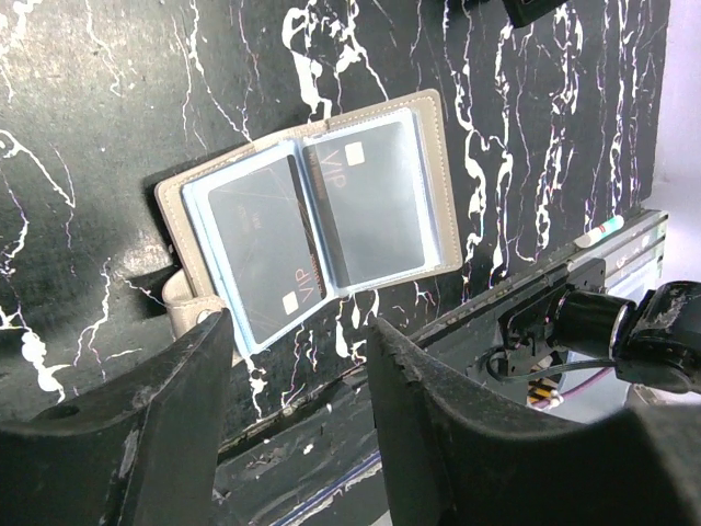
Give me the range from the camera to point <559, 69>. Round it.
about 0.43 m

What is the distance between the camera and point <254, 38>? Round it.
about 0.23 m

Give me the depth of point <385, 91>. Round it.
about 0.29 m

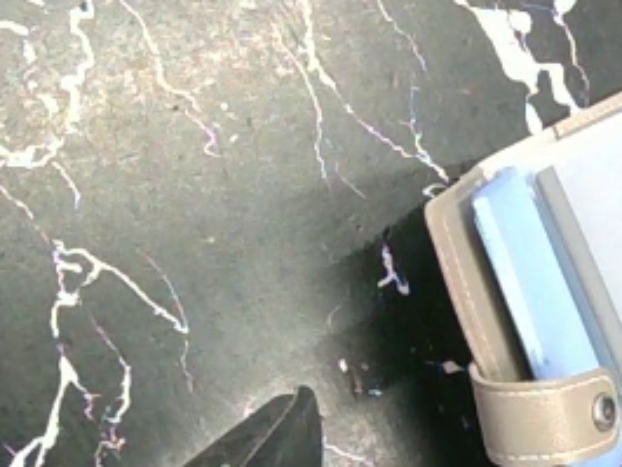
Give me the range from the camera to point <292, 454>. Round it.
about 0.13 m

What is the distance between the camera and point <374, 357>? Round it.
about 0.30 m

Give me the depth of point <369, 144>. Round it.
about 0.31 m

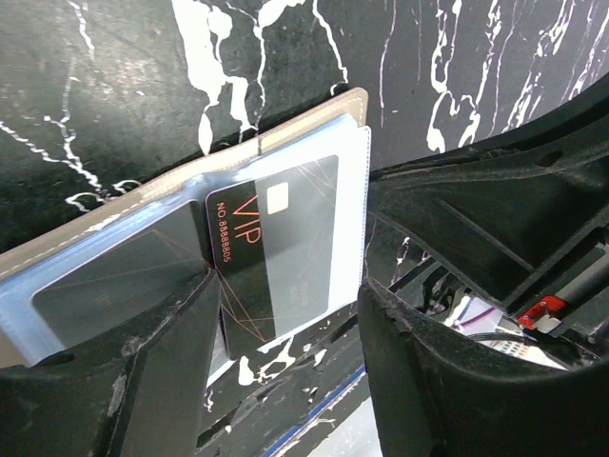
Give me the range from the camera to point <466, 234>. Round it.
about 0.18 m

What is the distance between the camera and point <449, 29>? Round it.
about 0.20 m

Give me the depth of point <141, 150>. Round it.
about 0.12 m

